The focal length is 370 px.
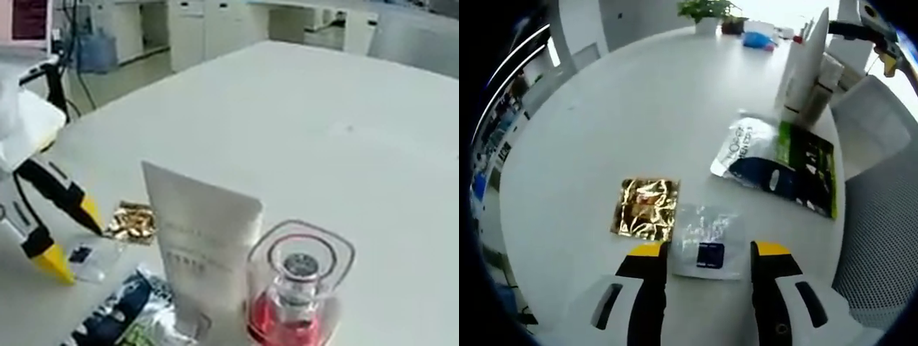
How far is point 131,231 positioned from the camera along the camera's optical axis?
1.329 ft

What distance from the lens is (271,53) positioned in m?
1.085

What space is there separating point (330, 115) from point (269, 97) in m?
0.145

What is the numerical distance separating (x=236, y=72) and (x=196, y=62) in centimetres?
234.0

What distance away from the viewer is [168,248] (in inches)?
6.80

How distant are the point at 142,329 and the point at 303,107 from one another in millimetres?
531

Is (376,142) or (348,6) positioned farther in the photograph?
(348,6)

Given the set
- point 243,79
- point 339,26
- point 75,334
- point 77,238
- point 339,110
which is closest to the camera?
point 75,334

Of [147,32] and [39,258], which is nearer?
[39,258]

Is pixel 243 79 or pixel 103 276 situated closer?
pixel 103 276

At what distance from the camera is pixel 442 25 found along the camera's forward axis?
1011 millimetres

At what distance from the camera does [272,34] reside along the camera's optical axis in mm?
3222

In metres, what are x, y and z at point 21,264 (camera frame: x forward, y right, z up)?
(0.360, -0.236, -0.099)

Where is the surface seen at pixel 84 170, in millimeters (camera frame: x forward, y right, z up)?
(529, -220, 6)

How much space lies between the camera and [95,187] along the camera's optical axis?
48.7 centimetres

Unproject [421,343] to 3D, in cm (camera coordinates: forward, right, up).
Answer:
(26.1, 16.5, -14.5)

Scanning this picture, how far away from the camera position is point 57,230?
41.1 centimetres

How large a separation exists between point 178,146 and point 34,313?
1.125 ft

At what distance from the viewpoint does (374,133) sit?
1.970 ft

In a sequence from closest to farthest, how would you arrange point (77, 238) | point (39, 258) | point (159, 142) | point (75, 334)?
point (75, 334), point (39, 258), point (77, 238), point (159, 142)

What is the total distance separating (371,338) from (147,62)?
3865mm

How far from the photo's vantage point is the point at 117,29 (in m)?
3.491

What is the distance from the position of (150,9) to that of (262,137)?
11.942 ft
